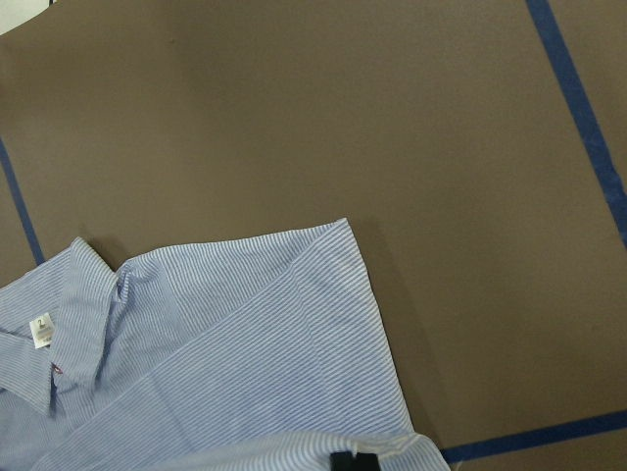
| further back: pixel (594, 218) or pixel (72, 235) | pixel (72, 235) |
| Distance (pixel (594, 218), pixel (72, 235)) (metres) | 0.362 |
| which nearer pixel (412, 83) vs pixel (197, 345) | pixel (412, 83) |
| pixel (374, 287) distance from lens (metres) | 0.285 |
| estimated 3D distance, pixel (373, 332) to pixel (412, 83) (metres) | 0.150 |
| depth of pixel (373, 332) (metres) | 0.274 |
